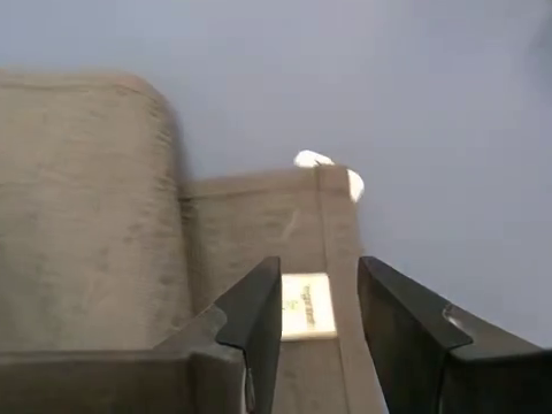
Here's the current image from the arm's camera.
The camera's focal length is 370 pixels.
the surface at column 208, row 159 camera depth: 197 mm
distance from the surface at column 239, row 90 to the surface at column 366, row 54: 83 mm
straight-line distance the surface at column 200, row 181 to the small white tag seen at column 307, row 307: 80 mm
the small white tag seen at column 307, row 307 depth from viewpoint: 156 mm
the surface at column 245, row 76 camera distance: 222 mm
depth at the surface at column 366, row 54: 231 mm
more distant: the surface at column 200, row 181 or the surface at column 327, row 324: The surface at column 200, row 181
spatial distance the surface at column 208, row 159 to the surface at column 245, row 76: 61 mm
